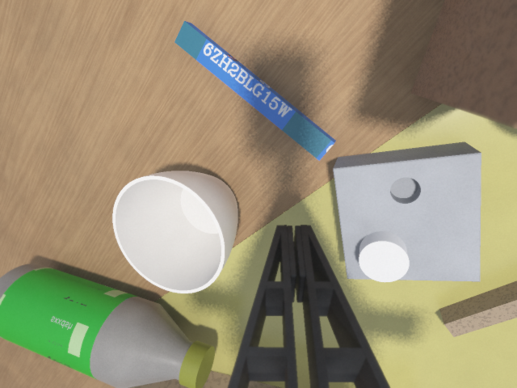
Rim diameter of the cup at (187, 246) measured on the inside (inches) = 3 inches
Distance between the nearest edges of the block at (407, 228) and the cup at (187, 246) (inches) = 2 inches
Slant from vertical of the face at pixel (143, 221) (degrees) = 13°
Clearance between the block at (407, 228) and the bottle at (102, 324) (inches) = 5 inches
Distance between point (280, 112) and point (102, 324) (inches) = 8 inches
